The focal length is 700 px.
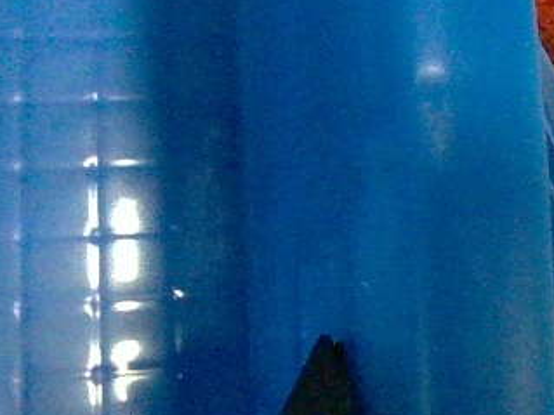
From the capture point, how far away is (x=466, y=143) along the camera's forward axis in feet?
0.223

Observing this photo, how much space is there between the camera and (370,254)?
0.265ft

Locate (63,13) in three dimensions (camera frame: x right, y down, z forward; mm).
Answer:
(-68, -63, 233)

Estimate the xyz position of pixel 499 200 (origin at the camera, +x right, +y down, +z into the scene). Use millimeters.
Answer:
(22, -1, 68)

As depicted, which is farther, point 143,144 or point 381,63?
point 143,144

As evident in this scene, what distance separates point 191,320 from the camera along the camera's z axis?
213 mm

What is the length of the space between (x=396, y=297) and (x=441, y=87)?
0.023 metres

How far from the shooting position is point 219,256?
0.219 m

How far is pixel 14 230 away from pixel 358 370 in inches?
6.30

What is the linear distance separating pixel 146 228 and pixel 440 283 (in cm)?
16.2

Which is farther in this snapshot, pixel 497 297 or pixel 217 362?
pixel 217 362

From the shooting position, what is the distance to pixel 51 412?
0.675 feet

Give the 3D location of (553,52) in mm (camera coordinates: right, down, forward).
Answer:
(154, -86, 371)

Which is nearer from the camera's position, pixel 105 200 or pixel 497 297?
pixel 497 297

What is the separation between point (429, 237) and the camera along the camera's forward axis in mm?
69

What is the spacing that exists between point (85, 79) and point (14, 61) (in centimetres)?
2.2

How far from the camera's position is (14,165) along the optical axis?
0.729 feet

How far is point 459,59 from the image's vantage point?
0.226 ft

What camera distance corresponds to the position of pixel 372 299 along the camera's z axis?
3.19 inches

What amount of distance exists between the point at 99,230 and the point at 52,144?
31 millimetres
